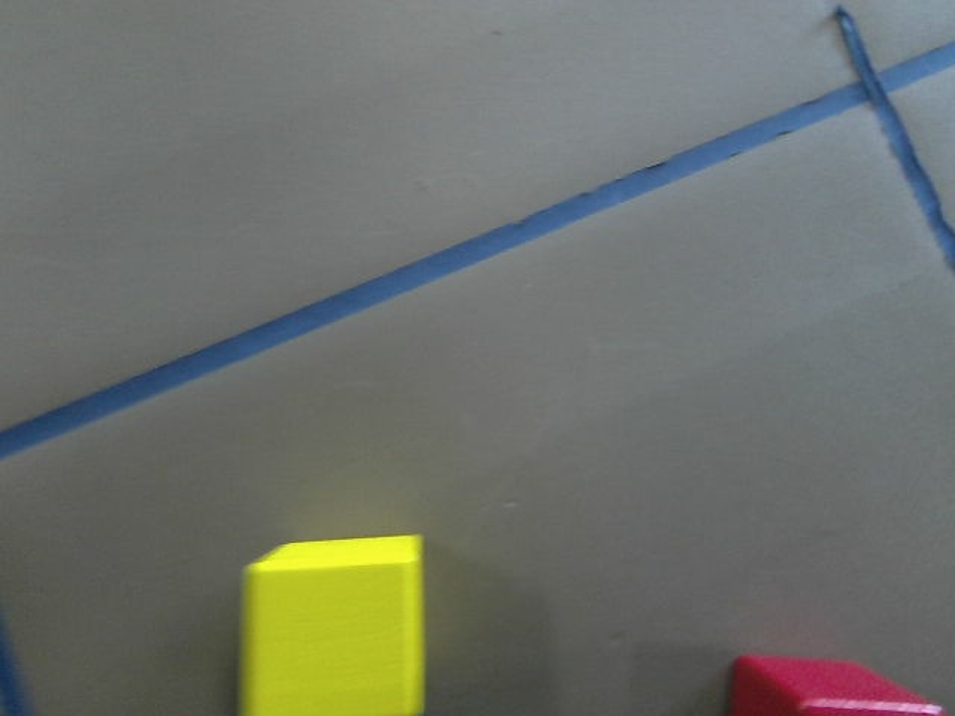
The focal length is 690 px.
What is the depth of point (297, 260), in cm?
26.9
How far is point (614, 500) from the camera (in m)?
0.268
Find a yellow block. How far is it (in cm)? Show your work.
Pixel: (333, 640)
Opposite edges: (243, 625), (421, 625)
Apparent span = 421 - 243 = 178 px
Physical span: about 5.3 cm
Depth = focal length * physical span / apparent span = 690 * 5.3 / 178 = 20.5 cm
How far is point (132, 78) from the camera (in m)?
0.272
